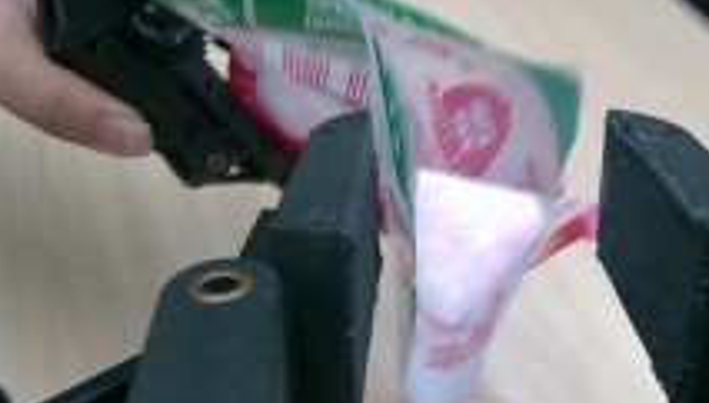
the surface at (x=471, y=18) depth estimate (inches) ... 21
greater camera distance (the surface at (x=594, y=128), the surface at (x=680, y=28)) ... surface at (x=680, y=28)
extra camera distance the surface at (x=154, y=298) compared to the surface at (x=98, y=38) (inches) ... 5
